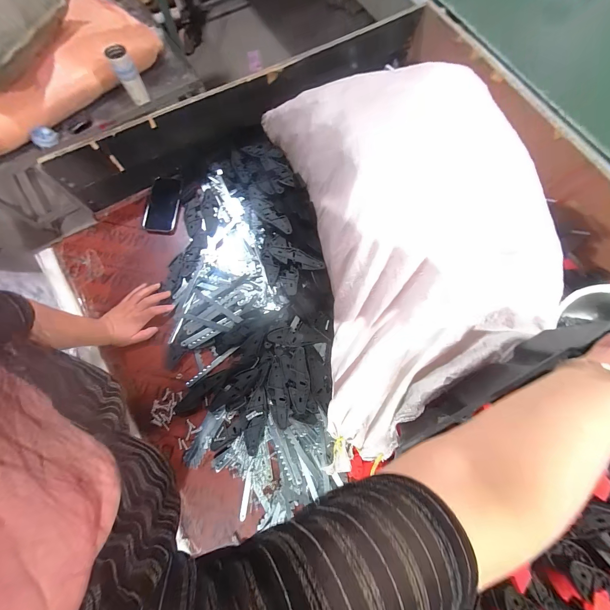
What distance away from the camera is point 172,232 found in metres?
0.66

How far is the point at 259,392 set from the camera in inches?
21.79

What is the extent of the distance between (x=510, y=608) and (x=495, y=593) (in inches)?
0.69

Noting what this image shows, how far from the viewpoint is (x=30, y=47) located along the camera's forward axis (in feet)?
3.23

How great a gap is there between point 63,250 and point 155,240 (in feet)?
0.70

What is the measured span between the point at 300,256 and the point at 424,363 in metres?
0.32

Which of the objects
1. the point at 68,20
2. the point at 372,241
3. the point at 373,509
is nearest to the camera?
the point at 373,509

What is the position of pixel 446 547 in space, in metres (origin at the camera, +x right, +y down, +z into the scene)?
(0.081, 0.139, 0.156)

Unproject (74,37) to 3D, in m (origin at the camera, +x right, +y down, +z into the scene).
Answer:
(-0.881, -1.023, 1.036)

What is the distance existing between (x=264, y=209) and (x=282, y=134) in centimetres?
16.9

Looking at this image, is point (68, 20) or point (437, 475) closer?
point (437, 475)

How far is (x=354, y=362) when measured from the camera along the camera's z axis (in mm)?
497

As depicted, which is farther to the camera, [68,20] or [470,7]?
[68,20]

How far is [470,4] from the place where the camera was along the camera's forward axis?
0.94 meters

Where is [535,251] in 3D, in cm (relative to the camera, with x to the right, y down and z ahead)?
(44.3, -10.3, 52.1)

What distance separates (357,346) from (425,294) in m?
0.15

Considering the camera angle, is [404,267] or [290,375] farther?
[290,375]

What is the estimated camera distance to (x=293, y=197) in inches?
23.77

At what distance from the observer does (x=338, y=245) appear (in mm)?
500

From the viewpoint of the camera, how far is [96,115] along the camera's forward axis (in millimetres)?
1160

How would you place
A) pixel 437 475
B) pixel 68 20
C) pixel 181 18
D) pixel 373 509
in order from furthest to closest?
pixel 181 18 → pixel 68 20 → pixel 437 475 → pixel 373 509

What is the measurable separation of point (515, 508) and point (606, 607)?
0.37 meters

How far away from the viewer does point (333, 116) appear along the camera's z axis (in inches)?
19.55
